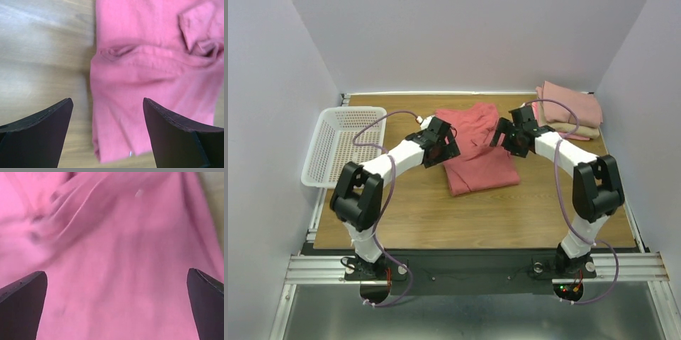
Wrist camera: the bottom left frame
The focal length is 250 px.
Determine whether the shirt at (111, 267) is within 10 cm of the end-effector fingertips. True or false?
True
